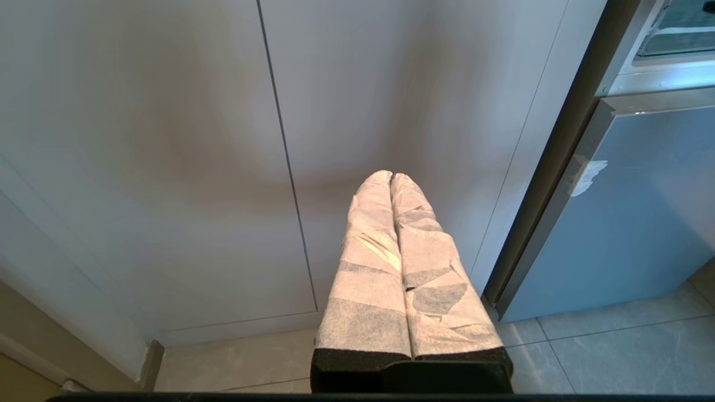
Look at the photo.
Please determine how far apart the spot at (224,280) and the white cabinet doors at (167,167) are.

around 34.0 cm

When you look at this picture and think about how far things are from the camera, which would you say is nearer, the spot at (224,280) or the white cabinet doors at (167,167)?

the white cabinet doors at (167,167)

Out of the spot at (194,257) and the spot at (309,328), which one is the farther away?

the spot at (309,328)

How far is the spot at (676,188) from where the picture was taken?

around 74.1 cm

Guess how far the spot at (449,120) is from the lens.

around 63.4 cm

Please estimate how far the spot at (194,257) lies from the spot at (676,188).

around 101.6 cm

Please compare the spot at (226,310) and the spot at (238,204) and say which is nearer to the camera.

the spot at (238,204)

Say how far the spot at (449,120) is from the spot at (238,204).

around 41.6 cm

